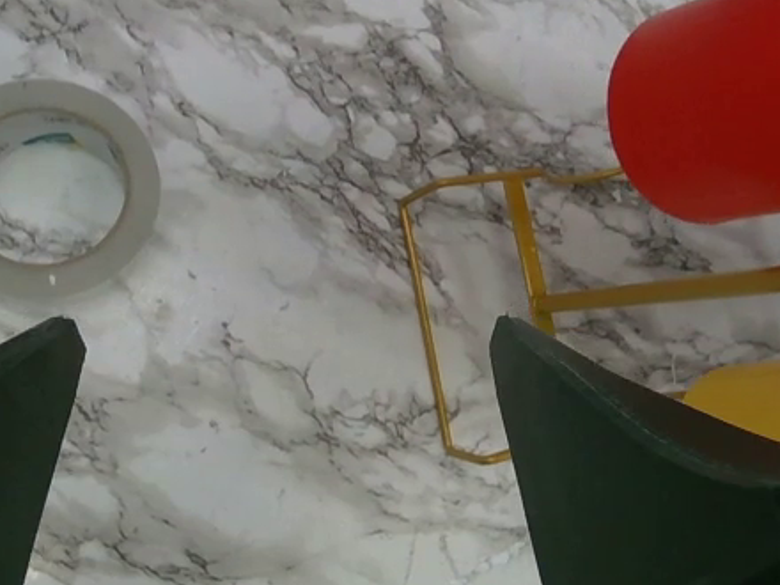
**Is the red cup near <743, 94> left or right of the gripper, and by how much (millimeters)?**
139 right

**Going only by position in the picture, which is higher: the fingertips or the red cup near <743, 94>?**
the red cup near <743, 94>

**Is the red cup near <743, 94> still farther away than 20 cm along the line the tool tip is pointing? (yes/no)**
no

